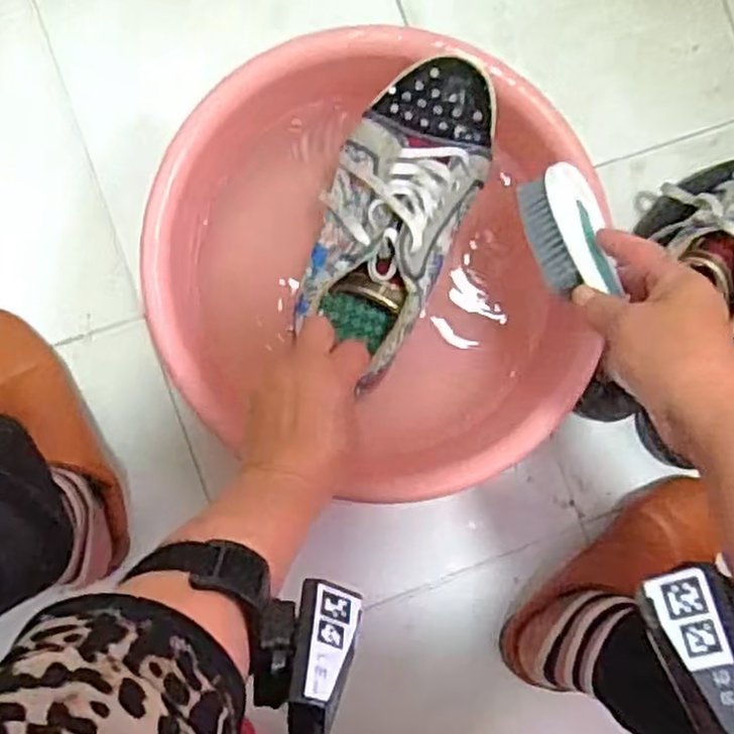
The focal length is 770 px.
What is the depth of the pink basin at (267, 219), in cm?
61.5
